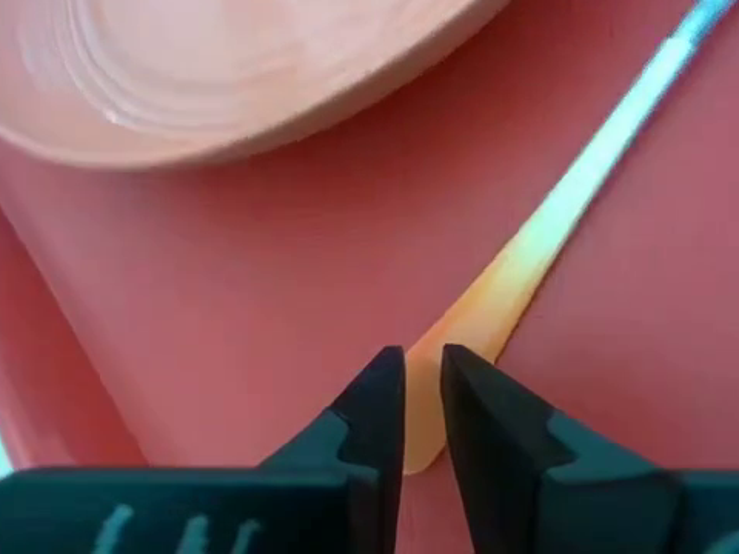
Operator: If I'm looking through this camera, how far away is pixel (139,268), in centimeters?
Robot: 15.4 centimeters
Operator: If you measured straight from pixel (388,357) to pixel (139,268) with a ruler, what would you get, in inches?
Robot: 3.8 inches
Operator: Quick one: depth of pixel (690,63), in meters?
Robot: 0.100 meters
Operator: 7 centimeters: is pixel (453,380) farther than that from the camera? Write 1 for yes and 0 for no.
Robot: 1
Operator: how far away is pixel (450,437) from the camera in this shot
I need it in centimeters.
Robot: 9.7 centimeters
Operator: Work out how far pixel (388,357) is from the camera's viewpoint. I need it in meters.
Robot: 0.096 meters
